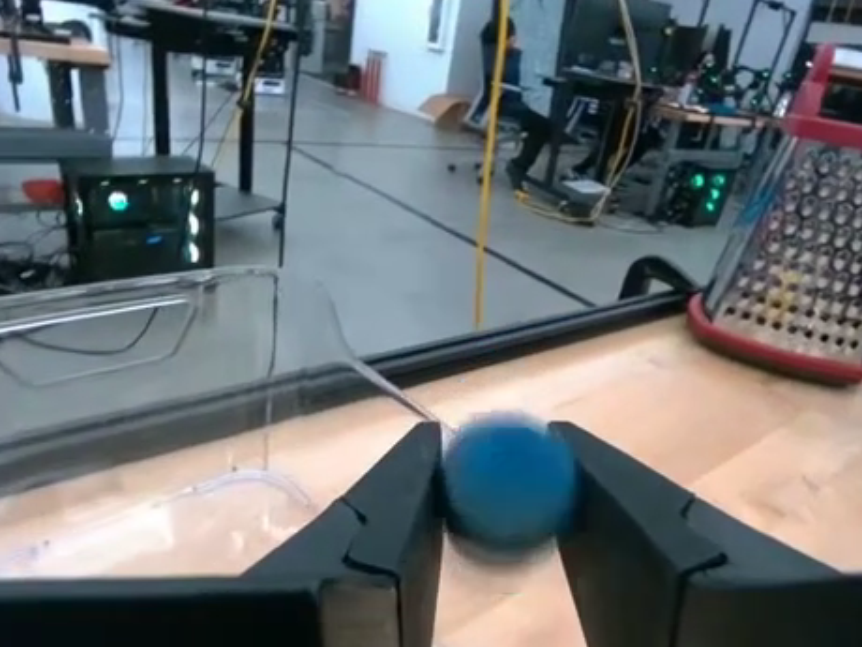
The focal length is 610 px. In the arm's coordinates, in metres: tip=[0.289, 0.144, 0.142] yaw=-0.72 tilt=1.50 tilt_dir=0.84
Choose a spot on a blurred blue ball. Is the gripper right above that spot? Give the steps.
Blurred blue ball: pixel (508, 484)
Where the gripper would land: below the image
Error right in the image ≈ -0.001 m
Error up in the image ≈ -0.023 m, ignoring height (the point only appears above the landing spot because of the viewpoint)
Image right, in the arm's axes = (cos(yaw), sin(yaw)) = (cos(-0.72), sin(-0.72)) = (0.752, -0.659)
Image up, in the arm's axes = (-sin(yaw), cos(yaw)) = (0.659, 0.752)
Move = error right · image right + error up · image up = -0.001 · (0.752, -0.659) + (-0.023) · (0.659, 0.752) = (-0.016, -0.017) m
Target = tip + move = (0.289, 0.144) + (-0.016, -0.017) = (0.273, 0.127) m
Distance to move = √((-0.016)² + (-0.017)²) = 0.023 m
Lined up (within 0.02 m)? 0.023 ≥ 0.02, so no
